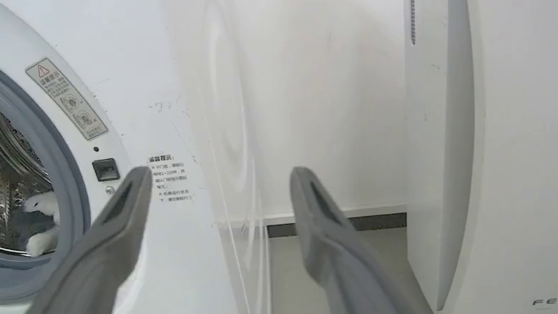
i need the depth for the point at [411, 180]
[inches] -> 27.3 in
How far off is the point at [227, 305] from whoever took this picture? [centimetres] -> 36.4 cm
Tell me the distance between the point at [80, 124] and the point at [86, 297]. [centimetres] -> 28.0 cm
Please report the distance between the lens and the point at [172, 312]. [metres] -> 0.367 m
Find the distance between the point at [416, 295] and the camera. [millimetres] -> 743 mm
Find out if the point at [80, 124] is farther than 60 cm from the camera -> no
